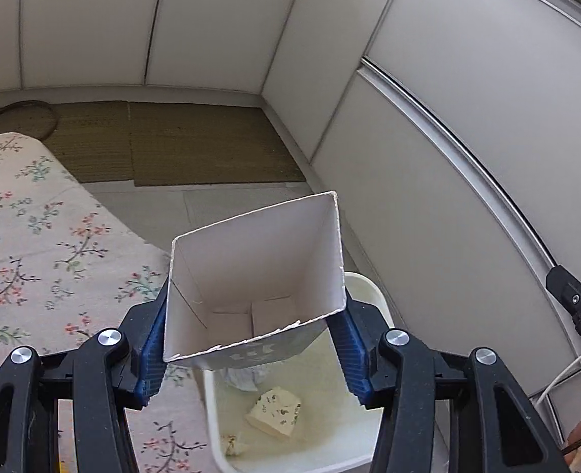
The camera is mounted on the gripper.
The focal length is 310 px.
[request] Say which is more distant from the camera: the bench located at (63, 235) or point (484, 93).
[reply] point (484, 93)
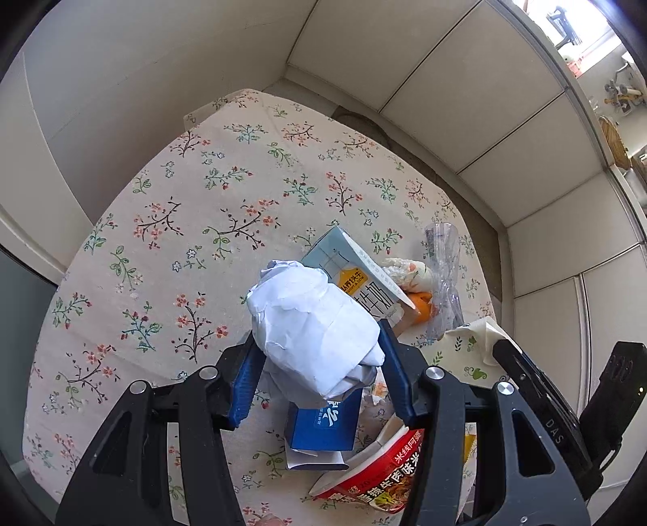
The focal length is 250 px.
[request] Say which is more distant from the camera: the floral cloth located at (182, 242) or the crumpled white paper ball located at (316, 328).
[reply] floral cloth
